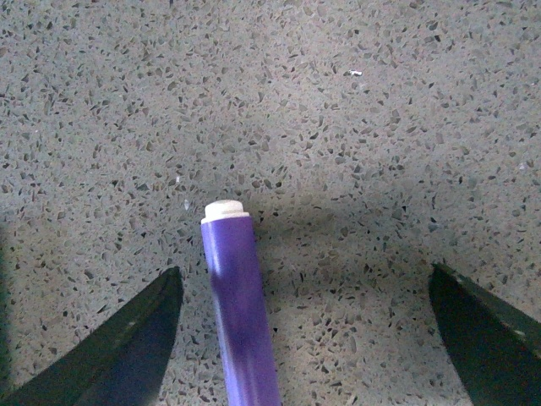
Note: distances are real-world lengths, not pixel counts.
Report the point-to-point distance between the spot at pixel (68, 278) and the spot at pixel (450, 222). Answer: 13 centimeters
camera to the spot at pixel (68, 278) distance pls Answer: 11 centimeters
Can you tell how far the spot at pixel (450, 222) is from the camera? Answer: 11 centimeters
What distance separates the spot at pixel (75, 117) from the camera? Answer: 12 centimeters
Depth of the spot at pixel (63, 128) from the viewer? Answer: 12 centimeters
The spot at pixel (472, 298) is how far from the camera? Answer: 8 centimeters
